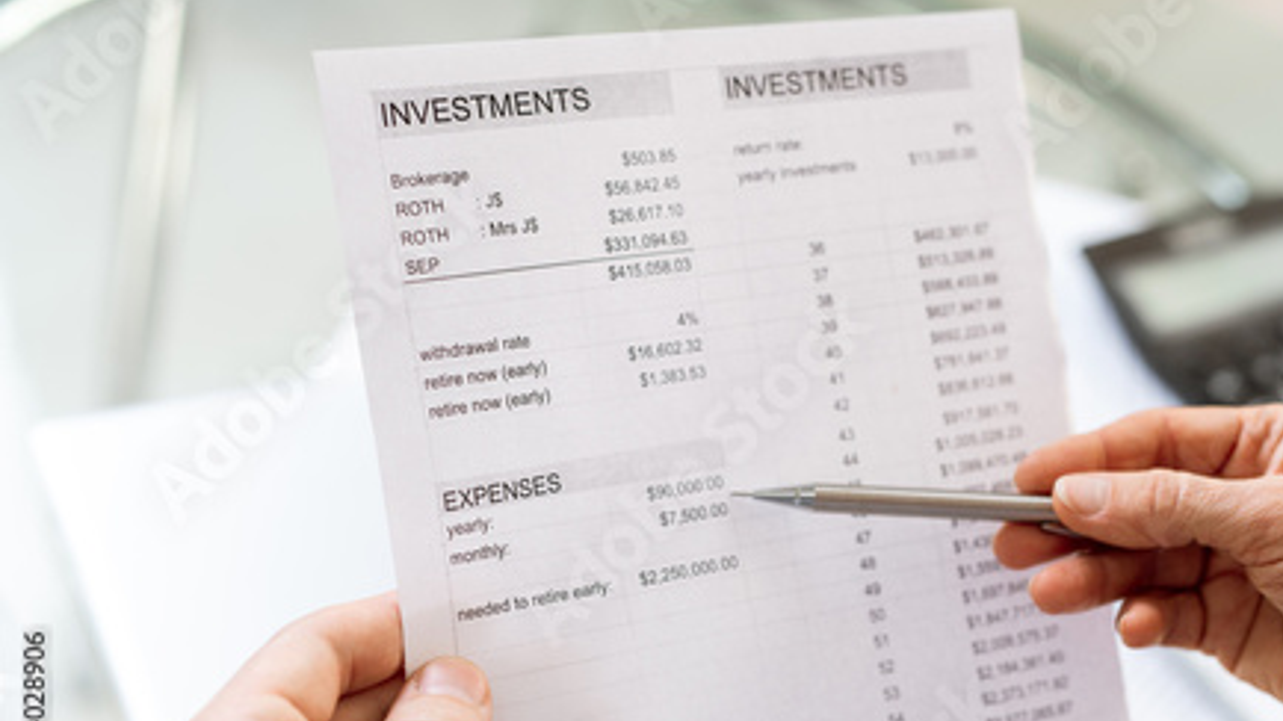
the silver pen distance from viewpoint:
483 millimetres
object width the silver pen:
8 millimetres
